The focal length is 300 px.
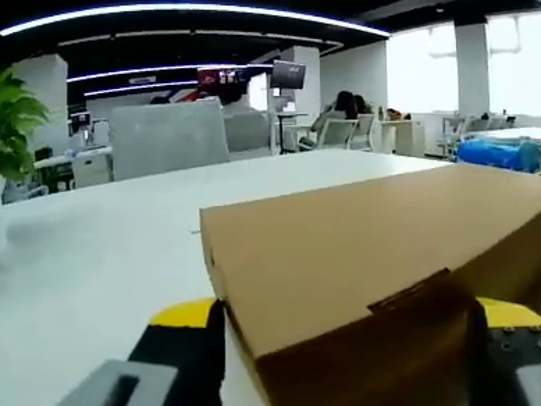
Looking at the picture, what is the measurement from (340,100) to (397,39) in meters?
3.367

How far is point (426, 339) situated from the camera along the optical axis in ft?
0.344

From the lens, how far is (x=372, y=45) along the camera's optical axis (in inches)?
203.27

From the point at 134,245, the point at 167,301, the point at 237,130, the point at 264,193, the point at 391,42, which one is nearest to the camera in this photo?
the point at 167,301

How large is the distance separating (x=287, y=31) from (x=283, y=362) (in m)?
5.945

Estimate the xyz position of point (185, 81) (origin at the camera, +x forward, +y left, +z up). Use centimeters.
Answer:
(578.2, 195.0, 252.3)

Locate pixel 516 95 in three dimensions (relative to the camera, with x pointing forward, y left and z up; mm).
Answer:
(3197, -3844, 1699)

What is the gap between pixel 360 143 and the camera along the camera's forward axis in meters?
3.587

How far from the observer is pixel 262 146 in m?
2.185

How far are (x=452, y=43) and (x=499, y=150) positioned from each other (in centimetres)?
540.7

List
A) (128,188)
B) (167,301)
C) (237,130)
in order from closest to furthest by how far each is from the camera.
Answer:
(167,301) < (128,188) < (237,130)

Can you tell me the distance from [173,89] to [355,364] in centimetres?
655.8

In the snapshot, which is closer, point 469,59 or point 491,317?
point 491,317

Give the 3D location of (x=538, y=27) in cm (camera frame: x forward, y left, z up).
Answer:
(243.1, -398.5, 273.2)

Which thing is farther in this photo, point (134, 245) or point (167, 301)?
point (134, 245)

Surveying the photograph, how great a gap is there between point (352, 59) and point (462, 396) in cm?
658.9

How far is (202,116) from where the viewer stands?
1089mm

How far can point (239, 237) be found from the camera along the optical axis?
162 mm

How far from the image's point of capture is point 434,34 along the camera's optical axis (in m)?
4.177

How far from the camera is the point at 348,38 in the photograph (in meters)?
5.205

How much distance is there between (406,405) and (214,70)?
3.656 m

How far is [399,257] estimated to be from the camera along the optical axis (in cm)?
11.7
